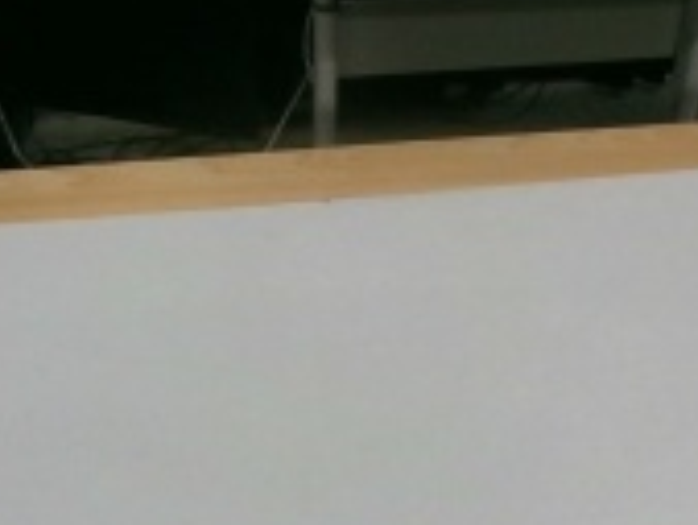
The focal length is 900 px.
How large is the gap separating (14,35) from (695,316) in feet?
6.731

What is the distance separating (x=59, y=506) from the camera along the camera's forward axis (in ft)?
0.847

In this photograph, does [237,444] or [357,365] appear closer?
[237,444]

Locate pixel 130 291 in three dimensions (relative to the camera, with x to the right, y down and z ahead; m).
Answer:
(-0.089, 0.012, 0.361)

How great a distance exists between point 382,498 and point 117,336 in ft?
0.411

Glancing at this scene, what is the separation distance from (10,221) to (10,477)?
21.0cm

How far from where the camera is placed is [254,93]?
2056 mm

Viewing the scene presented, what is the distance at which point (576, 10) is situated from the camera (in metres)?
1.871

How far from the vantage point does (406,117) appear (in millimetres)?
2320

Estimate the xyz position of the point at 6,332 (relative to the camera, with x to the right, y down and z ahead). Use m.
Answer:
(-0.129, 0.027, 0.333)

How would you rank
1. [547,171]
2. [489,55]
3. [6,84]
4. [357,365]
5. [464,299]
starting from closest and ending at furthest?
[357,365] → [464,299] → [547,171] → [489,55] → [6,84]

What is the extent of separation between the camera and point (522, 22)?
73.93 inches

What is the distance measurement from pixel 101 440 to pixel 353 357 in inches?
3.67

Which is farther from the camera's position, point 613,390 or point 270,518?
point 613,390

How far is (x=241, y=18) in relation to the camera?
6.515 ft

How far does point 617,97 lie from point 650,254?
219.7 centimetres

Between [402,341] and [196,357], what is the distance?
0.076 m

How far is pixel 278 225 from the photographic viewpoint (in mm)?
411

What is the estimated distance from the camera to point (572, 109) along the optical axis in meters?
2.382

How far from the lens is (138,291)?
361mm

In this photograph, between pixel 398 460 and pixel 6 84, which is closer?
pixel 398 460

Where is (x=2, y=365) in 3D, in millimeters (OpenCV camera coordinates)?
(-124, 37, 316)

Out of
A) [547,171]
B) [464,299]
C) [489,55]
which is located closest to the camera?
[464,299]
